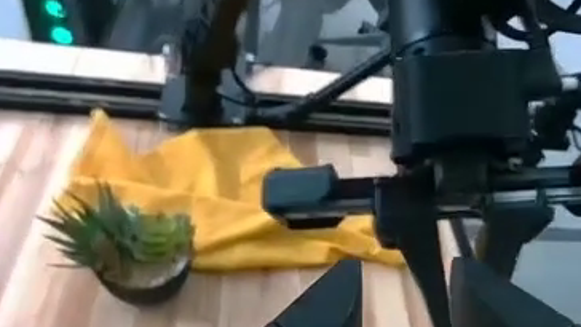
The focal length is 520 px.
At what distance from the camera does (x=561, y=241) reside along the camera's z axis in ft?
6.212

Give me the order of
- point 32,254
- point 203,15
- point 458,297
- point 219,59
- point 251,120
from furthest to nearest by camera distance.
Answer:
point 251,120 → point 219,59 → point 203,15 → point 32,254 → point 458,297

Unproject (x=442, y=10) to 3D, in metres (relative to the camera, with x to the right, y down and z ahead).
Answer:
(0.080, -0.080, 0.265)

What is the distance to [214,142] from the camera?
2.513 feet

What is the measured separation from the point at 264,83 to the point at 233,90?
0.250ft

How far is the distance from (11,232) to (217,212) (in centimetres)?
23.2

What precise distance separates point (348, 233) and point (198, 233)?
186mm

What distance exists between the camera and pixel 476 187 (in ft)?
0.734

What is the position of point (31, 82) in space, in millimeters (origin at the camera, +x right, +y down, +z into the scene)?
(-386, -121, 850)

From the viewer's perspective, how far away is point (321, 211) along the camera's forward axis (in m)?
0.255

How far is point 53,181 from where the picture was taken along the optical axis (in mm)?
713

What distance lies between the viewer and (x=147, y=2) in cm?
263.8

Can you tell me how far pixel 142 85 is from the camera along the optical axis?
0.866 m

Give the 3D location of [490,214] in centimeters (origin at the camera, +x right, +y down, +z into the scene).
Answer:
(9.0, 2.3, 22.2)

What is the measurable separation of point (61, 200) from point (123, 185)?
10.0 centimetres

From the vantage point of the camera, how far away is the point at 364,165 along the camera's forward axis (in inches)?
31.81

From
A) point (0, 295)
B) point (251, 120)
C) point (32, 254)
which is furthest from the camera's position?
point (251, 120)

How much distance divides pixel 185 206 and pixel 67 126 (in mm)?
244

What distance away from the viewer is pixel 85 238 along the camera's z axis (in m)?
0.531

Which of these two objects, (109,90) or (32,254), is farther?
(109,90)

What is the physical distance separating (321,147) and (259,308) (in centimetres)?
31.4

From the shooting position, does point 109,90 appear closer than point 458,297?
No

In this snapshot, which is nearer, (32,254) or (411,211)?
(411,211)
